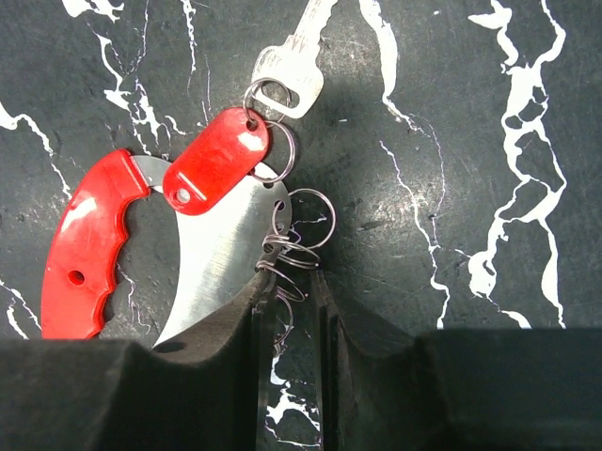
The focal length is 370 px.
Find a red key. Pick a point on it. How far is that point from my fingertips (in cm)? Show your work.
Where the fingertips would meet: pixel (281, 270), depth ≈ 14.9 cm
Red key: pixel (229, 149), depth ≈ 13.5 cm
Ahead = object depth - fingertip depth = 13.5 - 14.9 = -1.4 cm
Right of the fingertips ≈ -1.8 cm
Down from the fingertips ≈ -4.6 cm
Distance = √(ahead² + right² + down²) = √((-1.4)² + (-1.8)² + (-4.6)²) = 5.1 cm
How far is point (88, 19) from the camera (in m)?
0.130
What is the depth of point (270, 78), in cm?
13.1
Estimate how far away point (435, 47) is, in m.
0.127
